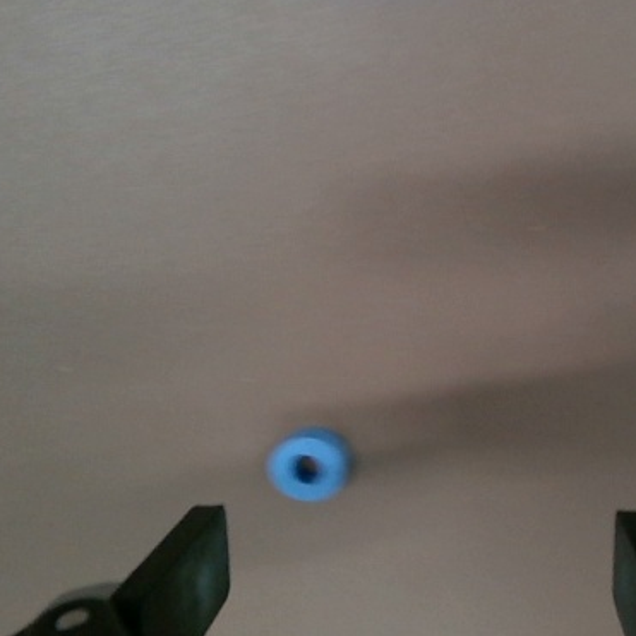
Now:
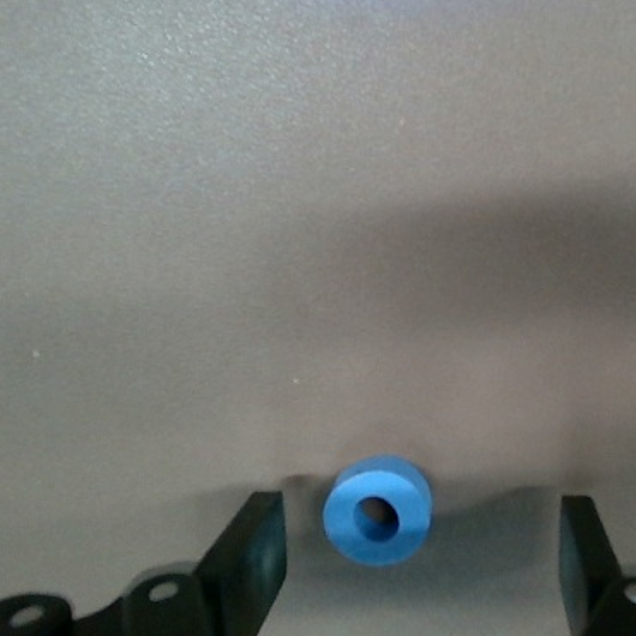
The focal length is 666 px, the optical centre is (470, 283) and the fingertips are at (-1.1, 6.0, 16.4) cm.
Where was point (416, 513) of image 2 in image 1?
[338, 464]
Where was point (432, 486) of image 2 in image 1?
[350, 446]
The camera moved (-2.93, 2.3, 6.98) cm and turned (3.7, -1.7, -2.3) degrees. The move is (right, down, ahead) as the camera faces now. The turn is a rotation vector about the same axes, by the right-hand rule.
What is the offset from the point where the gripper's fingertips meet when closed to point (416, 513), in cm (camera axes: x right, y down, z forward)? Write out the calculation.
Same point in image 1: (338, 464)
Lens distortion: small
Corrected for the turn = (338, 464) rotated by (-3.7, 1.7, 2.3) degrees = (348, 505)
Disparity in x = 348 - 416 = -68 px
Pixels from centre = 348 - 470 = -122 px
Depth = (focal length · move right - pixels from centre · move ahead) / disparity = (666 · (-2.93) - (-122) · 6.98) / (-68) = (-1951.38 - (-851.56)) / (-68) = -1099.82 / (-68) = 16.2 cm
Right of the camera = (x - centre x) · depth / focal length = (416 - 470) · 16.2 / 666 = -1.3 cm
Down from the camera = (y - centre y) · depth / focal length = (513 - 283) · 16.2 / 666 = 5.6 cm
Offset = (right, down, depth) - fingertips = (-1.3, 5.6, 16.2) - (-1.1, 6.0, 16.4) = (-0.2, -0.4, -0.2) cm
Between the fingers? yes
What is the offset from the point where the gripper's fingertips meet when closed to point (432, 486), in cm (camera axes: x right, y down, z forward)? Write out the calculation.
Same point in image 1: (350, 446)
Lens distortion: small
Corrected for the turn = (350, 446) rotated by (-3.7, 1.7, 2.3) degrees = (361, 487)
Disparity in x = 361 - 432 = -71 px
Pixels from centre = 361 - 470 = -109 px
Depth = (focal length · move right - pixels from centre · move ahead) / disparity = (666 · (-2.93) - (-109) · 6.98) / (-71) = (-1951.38 - (-760.82)) / (-71) = -1190.56 / (-71) = 16.8 cm
Right of the camera = (x - centre x) · depth / focal length = (432 - 470) · 16.8 / 666 = -1.0 cm
Down from the camera = (y - centre y) · depth / focal length = (486 - 283) · 16.8 / 666 = 5.1 cm
Offset = (right, down, depth) - fingertips = (-1.0, 5.1, 16.8) - (-1.1, 6.0, 16.4) = (0.1, -0.9, 0.4) cm
Between the fingers? maybe
